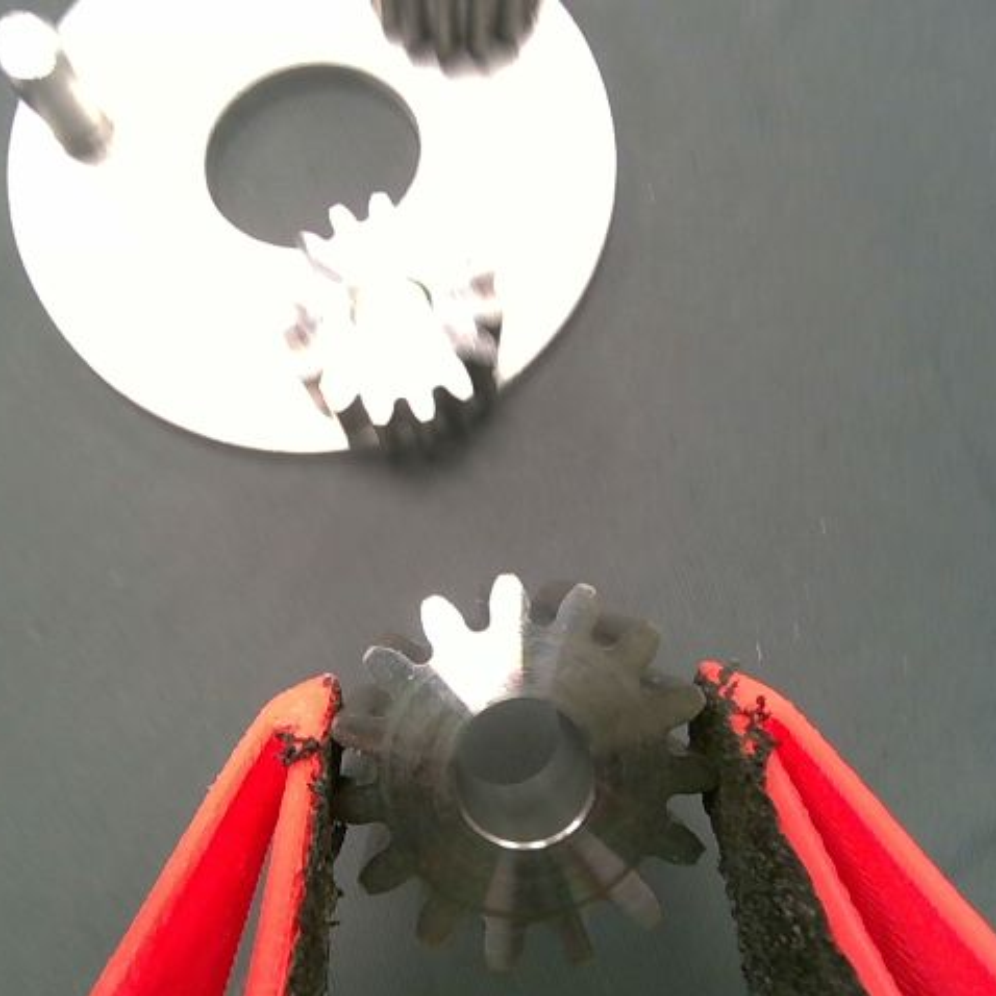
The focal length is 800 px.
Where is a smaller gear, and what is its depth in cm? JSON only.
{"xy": [513, 782], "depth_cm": 8.8}
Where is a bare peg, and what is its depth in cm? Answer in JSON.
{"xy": [42, 71], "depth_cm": 16.5}
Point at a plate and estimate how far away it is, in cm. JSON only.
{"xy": [148, 313], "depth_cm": 18.2}
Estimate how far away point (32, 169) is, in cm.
18.9
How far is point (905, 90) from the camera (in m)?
0.199
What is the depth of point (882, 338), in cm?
18.2
